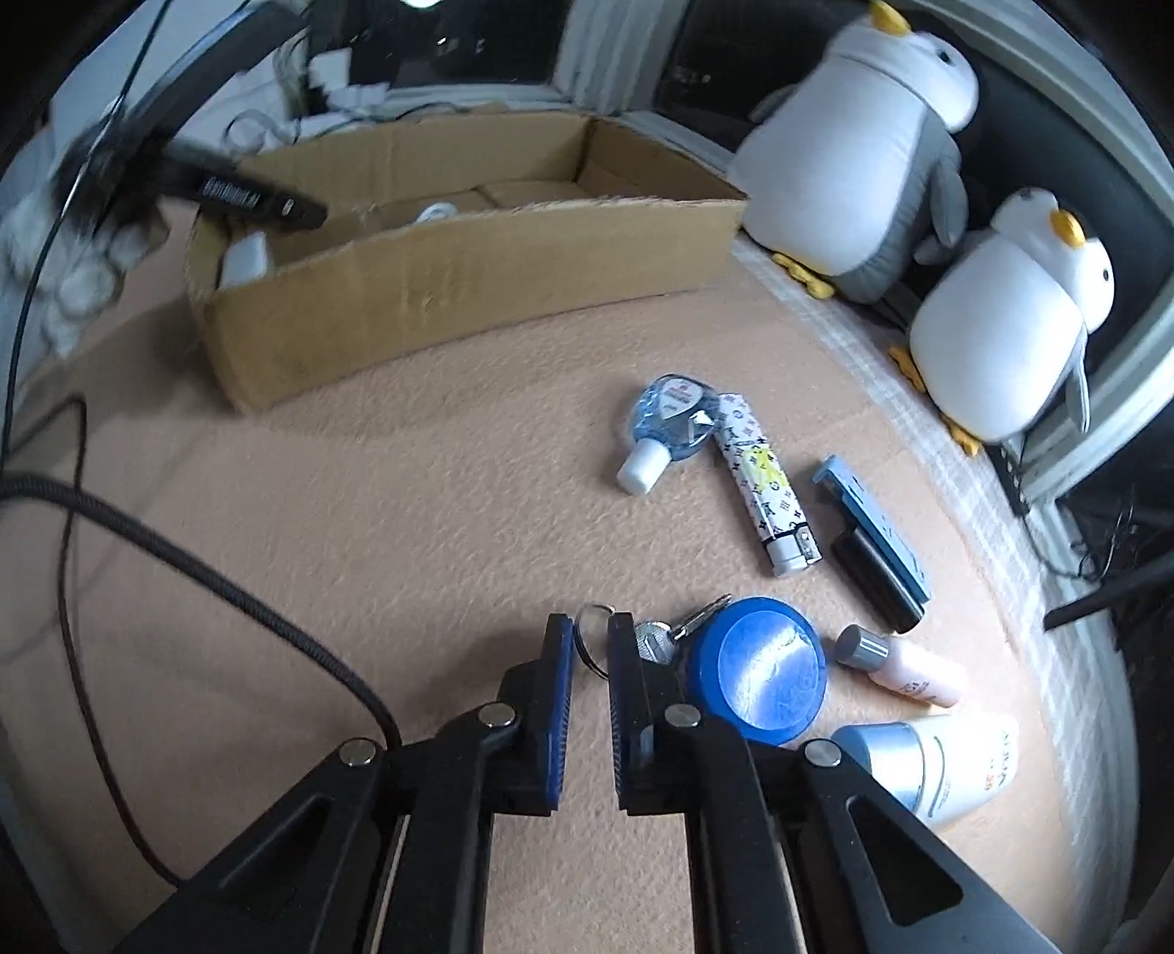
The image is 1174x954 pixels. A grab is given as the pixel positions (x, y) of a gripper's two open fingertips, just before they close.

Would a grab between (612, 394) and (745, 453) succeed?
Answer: No

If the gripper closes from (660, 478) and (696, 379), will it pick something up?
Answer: No

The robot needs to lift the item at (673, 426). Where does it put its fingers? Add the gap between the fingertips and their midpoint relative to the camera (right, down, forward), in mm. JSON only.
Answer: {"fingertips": [[606, 362], [706, 517]], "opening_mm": 79, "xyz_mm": [25, -30, 173]}

